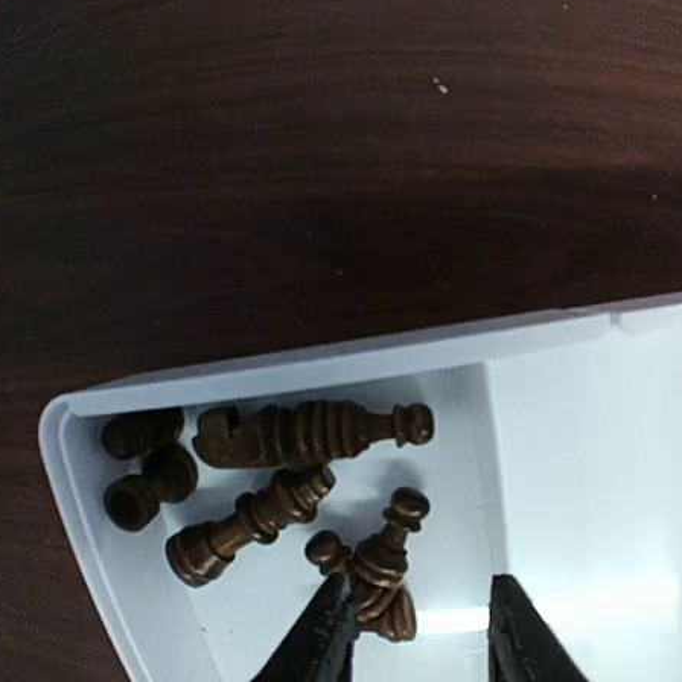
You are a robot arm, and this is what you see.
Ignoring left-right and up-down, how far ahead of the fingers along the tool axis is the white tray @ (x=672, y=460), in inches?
2.0 inches

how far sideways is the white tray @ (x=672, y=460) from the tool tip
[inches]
3.1 inches right

